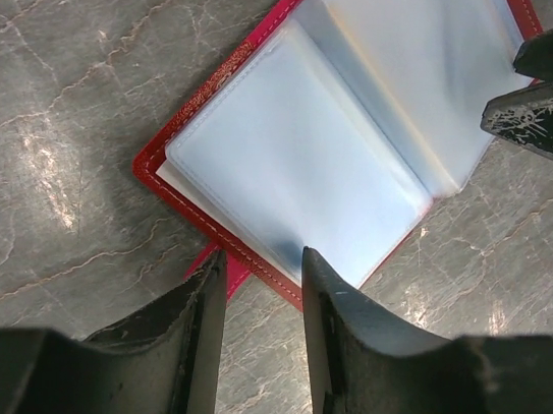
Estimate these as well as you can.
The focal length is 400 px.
When the spot at pixel (356, 169) and the spot at pixel (211, 52) are compared by distance to the camera, the closer is the spot at pixel (211, 52).
The distance from the camera to the spot at pixel (302, 164) comes out to 15 cm.
Of the spot at pixel (286, 81) and the spot at pixel (518, 195), the one sitting further away is the spot at pixel (518, 195).
Looking through the camera, the spot at pixel (182, 38) is about 13 cm away.
